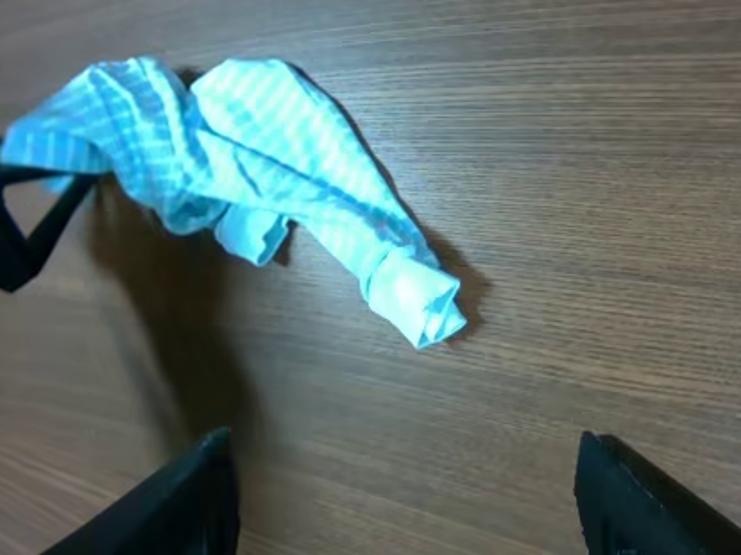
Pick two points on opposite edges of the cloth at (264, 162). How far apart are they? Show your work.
Real size ≈ 10.9 cm
Opposite edges: (227, 247), (302, 77)
Size in the image = √((302 - 227)² + (247 - 77)²) = 186 px
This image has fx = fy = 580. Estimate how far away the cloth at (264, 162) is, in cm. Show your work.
Distance from the camera = focal length × real size / size in the image = 580 × 10.9 / 186 = 34.0 cm
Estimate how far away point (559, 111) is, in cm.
27.3
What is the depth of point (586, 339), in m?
0.27
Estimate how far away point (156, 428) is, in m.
0.39
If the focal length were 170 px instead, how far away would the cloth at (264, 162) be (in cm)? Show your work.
Distance from the camera = focal length × real size / size in the image = 170 × 10.9 / 186 = 10.0 cm
